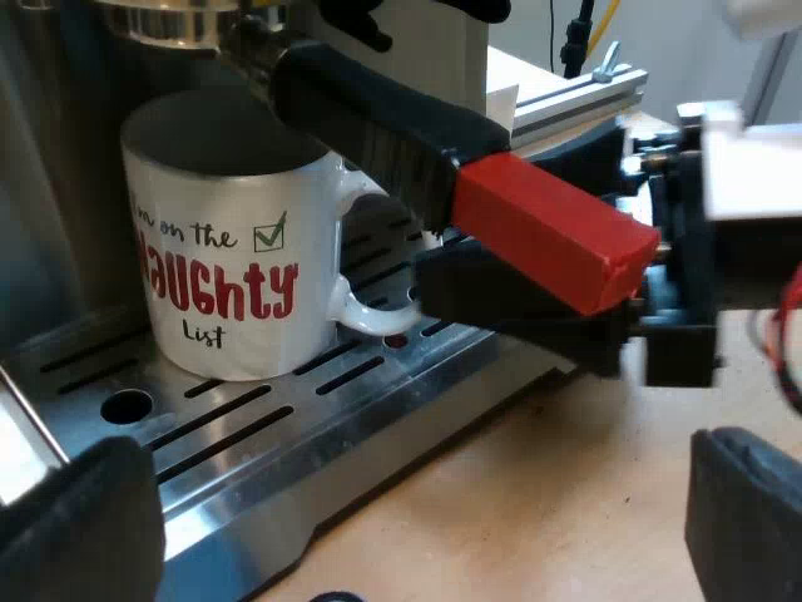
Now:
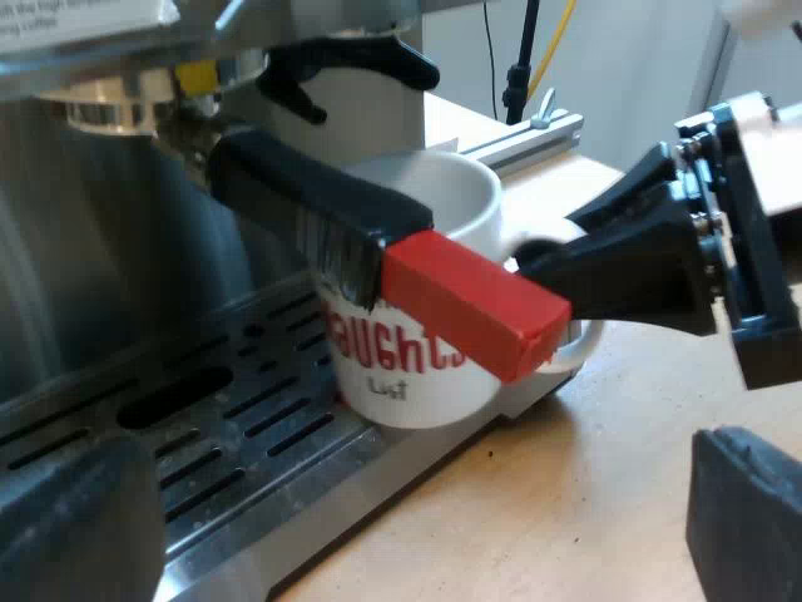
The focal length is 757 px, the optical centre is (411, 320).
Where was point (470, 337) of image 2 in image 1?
[547, 264]
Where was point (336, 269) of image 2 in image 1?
[404, 192]
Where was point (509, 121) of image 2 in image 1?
[567, 76]
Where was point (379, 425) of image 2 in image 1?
[431, 370]
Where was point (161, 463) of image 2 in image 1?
[210, 395]
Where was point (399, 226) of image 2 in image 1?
[475, 145]
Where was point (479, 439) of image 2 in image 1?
[529, 394]
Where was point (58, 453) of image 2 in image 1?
[104, 382]
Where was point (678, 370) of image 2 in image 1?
[739, 335]
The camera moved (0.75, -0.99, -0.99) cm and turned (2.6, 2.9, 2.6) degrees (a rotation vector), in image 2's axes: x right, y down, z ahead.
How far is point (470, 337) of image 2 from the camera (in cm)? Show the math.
In image 1: (547, 264)
Lens distortion: small
Without the rotation = (547, 264) rotated by (-2.6, -2.9, -2.6) degrees = (506, 294)
Shift in y = 294 − 337 = -43 px
Pixels from centre = 294 − 320 = -26 px
Depth = (focal length × move down − pixels from centre × move ahead) ÷ shift = (757 × (-0.99) − (-26) × (-0.99)) ÷ (-43) = (-749.43 − 25.74) ÷ (-43) = -775.17 ÷ (-43) = 18.0 cm
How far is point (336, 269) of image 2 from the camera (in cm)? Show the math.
In image 1: (404, 192)
Lens distortion: small
Without the rotation = (404, 192) rotated by (-2.6, -2.9, -2.6) degrees = (361, 228)
Shift in y = 228 − 269 = -41 px
Pixels from centre = 228 − 320 = -92 px
Depth = (focal length × move down − pixels from centre × move ahead) ÷ shift = (757 × (-0.99) − (-92) × (-0.99)) ÷ (-41) = (-749.43 − 91.08) ÷ (-41) = -840.51 ÷ (-41) = 20.5 cm
